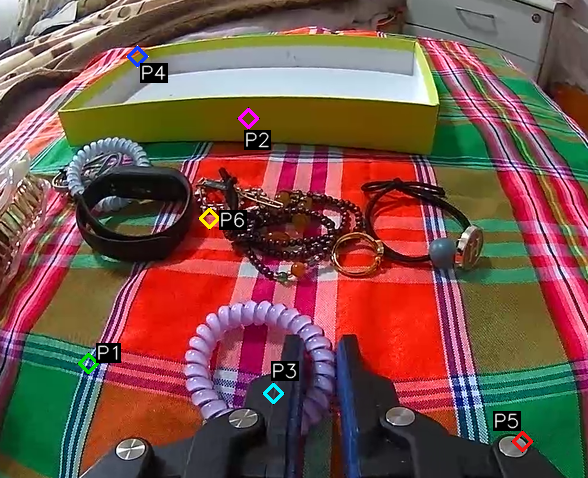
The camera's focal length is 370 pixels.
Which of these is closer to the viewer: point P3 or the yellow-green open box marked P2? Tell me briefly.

Looks like point P3.

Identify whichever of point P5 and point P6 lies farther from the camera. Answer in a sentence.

The farther one is point P6.

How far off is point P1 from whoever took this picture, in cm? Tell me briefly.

Somewhere near 12.3 cm.

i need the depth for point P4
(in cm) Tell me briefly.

Looks like 32.2 cm.

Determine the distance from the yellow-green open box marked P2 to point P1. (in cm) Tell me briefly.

Roughly 16.0 cm in a straight line.

